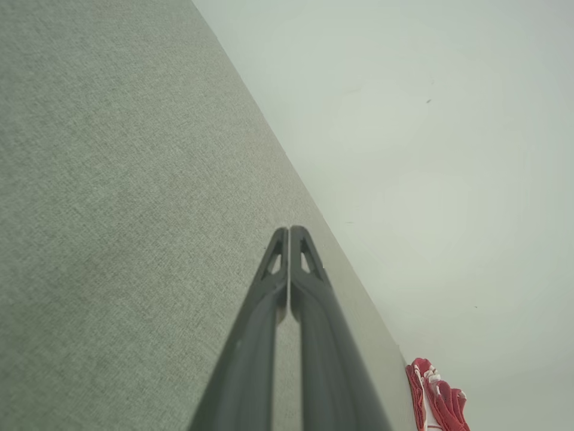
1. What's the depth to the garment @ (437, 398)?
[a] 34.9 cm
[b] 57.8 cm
[b] 57.8 cm
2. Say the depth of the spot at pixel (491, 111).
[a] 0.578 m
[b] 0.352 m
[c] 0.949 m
[a] 0.578 m
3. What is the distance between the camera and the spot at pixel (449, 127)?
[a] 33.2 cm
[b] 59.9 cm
[b] 59.9 cm
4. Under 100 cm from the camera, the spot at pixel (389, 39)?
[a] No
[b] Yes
[b] Yes
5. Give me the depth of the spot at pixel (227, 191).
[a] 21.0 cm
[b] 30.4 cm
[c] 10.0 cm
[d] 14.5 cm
[b] 30.4 cm
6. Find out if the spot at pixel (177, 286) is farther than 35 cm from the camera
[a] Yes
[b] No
[b] No
